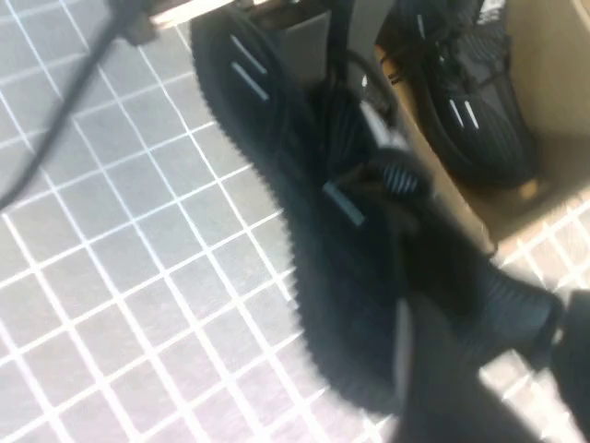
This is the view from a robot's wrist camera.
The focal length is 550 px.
what depth is the surface at column 129, row 88 at
A rough figure will do. -> Seen from the camera, the surface at column 129, row 88 lies at a depth of 46cm.
What distance is the matching black shoe at column 470, row 92 from the camera at? A rough figure will do. -> Along the camera's viewing axis, the matching black shoe at column 470, row 92 is 49cm out.
Work out how far the surface at column 559, row 86 is from the camera's viewpoint. A rough figure will do. -> By my estimate, the surface at column 559, row 86 is 50cm from the camera.
